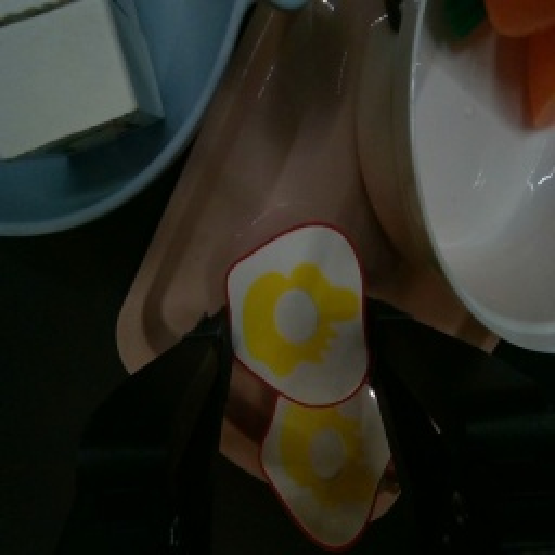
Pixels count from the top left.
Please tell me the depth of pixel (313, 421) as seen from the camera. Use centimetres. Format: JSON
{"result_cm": 13.3}
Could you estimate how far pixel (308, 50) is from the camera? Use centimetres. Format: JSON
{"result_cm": 13.9}
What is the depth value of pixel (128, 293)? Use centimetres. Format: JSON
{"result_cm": 14.3}
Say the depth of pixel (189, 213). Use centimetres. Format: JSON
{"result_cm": 14.3}
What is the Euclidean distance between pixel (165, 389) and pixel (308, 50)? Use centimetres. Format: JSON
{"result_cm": 11.3}
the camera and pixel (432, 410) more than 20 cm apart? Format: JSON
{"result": false}
